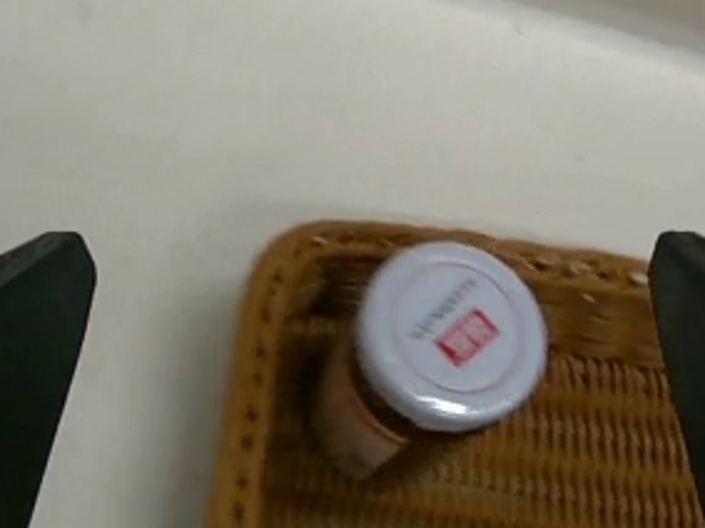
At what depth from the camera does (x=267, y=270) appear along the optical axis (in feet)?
1.186

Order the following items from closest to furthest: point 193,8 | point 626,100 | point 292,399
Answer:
point 292,399 → point 193,8 → point 626,100

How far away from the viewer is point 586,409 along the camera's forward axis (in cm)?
42.5

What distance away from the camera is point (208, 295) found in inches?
16.48

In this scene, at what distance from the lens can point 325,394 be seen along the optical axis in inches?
14.34

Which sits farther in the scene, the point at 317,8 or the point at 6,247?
the point at 317,8

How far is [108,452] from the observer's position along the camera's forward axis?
382mm

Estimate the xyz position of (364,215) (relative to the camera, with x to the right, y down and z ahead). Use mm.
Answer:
(6, -23, 454)

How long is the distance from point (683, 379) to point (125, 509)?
0.925 feet

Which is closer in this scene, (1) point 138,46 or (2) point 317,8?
(1) point 138,46

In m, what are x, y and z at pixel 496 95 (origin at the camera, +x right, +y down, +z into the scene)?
(0.077, -0.089, 0.505)

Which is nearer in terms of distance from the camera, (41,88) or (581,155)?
(41,88)

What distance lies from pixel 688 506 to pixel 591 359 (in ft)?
0.235

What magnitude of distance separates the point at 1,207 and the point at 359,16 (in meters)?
0.208

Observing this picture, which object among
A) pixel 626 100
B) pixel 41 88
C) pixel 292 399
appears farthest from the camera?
pixel 626 100

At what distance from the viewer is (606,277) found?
0.400 m

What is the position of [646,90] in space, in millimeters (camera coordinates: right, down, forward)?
(166, -98, 533)

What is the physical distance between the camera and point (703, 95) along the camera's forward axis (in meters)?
0.542

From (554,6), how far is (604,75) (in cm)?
5.5

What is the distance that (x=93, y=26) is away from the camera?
0.464 m

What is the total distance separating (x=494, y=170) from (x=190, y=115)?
0.151m

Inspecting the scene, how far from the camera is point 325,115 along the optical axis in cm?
47.4

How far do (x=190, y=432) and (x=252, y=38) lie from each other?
0.201 m
